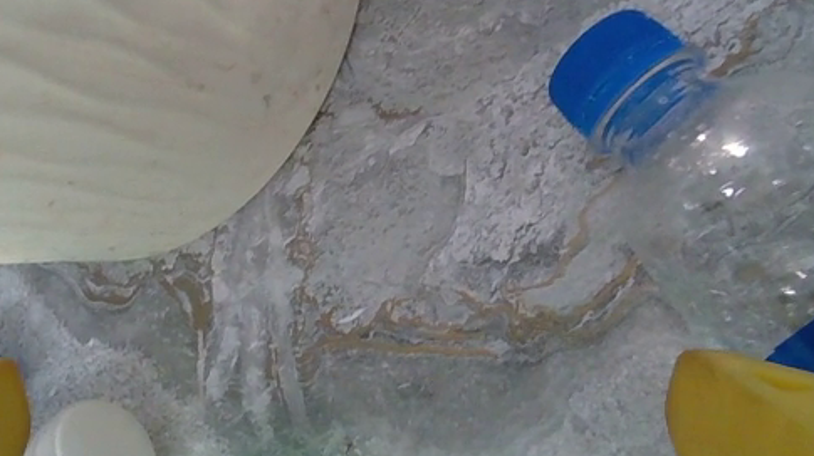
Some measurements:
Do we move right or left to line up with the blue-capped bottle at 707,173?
Right, no doubt.
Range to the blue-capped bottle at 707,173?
Its depth is about 15.7 cm.
